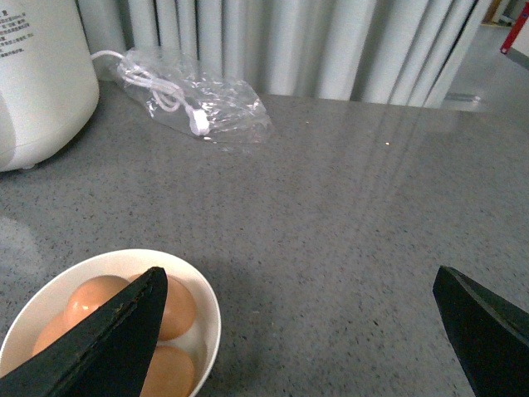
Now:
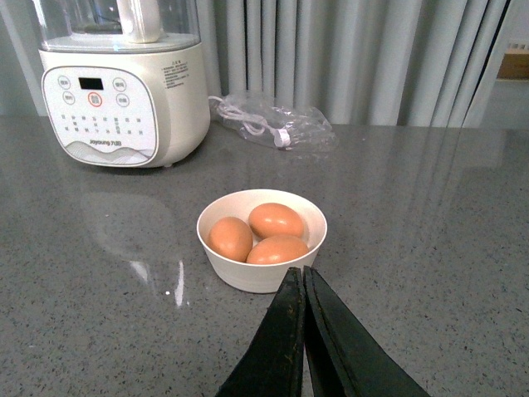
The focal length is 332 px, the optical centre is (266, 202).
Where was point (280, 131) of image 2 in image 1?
[195, 115]
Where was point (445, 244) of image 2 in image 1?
[389, 315]
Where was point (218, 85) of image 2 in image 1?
[119, 36]
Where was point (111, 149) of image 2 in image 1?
out of view
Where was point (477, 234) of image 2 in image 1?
[430, 294]
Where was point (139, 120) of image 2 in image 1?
out of view
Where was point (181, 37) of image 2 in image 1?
out of view
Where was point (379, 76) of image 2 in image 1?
[333, 37]
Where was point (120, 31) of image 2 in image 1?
out of view
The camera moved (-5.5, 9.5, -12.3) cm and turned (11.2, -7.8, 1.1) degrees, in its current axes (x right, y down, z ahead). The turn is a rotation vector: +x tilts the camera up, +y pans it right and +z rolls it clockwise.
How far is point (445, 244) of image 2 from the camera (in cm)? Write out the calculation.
In image 1: (389, 315)
Lens distortion: small
With the camera's turn undone = (389, 315) rotated by (-11.2, 7.8, -1.1) degrees = (462, 401)
Disparity in y = 401 - 244 = 157 px
Pixels from centre = 401 - 202 = 199 px
Depth = (focal length * move down - pixels from centre * move ahead) / disparity = (332 * 9.5 - 199 * (-12.3)) / 157 = (3154 - (-2447.7)) / 157 = 5601.7 / 157 = 35.7 cm
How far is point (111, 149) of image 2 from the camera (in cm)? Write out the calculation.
In image 1: out of view, so can't triangulate
Estimated depth ~ 44.7 cm
